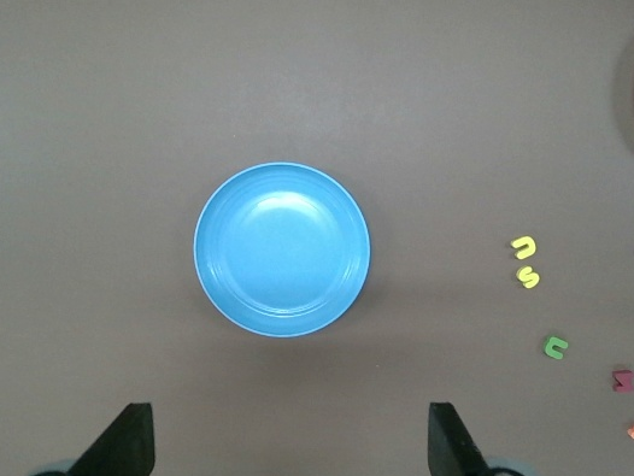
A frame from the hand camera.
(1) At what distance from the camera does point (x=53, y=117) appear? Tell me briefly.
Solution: I'd estimate 539 millimetres.
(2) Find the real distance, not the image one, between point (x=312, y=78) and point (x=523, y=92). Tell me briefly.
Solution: Close to 239 millimetres.
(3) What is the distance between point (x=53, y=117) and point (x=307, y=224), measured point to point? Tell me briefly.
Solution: Just about 319 millimetres.
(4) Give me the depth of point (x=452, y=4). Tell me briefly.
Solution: Somewhere near 514 millimetres.
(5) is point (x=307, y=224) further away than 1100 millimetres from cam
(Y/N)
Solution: N
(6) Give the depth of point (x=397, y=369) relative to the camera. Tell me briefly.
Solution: I'd say 559 millimetres.
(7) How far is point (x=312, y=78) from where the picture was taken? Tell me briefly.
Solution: It's 527 millimetres away.
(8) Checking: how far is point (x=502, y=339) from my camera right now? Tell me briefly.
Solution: I'd say 552 millimetres.
